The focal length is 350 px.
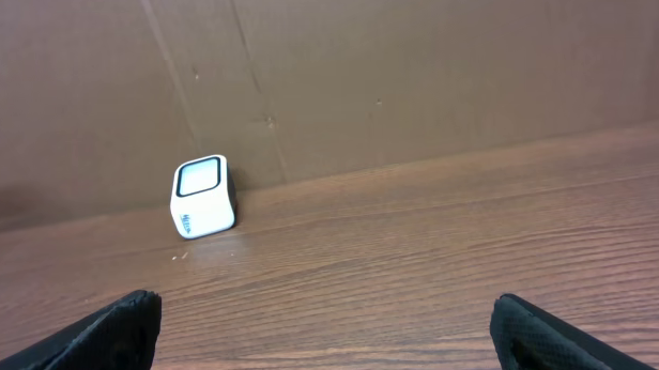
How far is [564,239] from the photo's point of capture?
363 millimetres

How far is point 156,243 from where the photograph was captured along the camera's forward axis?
551 mm

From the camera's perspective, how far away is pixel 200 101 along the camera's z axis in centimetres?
60.2

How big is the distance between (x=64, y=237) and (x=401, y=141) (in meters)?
0.653

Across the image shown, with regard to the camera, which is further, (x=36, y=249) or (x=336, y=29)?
(x=36, y=249)

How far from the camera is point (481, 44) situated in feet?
1.717

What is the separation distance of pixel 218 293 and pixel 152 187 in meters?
0.383

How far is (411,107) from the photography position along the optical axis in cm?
57.6

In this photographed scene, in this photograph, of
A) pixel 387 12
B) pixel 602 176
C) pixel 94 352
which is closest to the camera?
pixel 94 352

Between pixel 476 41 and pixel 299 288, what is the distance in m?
0.442

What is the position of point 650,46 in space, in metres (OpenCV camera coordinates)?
(0.472, -0.203, 0.507)

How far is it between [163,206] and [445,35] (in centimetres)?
59.5

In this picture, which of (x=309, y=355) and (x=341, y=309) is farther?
(x=341, y=309)

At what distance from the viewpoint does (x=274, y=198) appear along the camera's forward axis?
607mm

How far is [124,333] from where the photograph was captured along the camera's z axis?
0.262 ft

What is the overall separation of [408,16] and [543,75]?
232mm

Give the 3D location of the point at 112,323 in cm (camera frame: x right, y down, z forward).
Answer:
(-4.8, 3.0, 7.5)

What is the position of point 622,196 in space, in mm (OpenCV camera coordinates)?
(342, 13, 404)

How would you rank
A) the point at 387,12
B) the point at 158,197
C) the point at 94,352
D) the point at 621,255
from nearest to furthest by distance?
the point at 94,352 → the point at 621,255 → the point at 387,12 → the point at 158,197

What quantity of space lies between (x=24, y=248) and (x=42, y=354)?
0.797 metres

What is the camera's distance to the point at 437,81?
0.554m

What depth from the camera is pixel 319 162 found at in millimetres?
634

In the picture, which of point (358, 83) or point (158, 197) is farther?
point (158, 197)
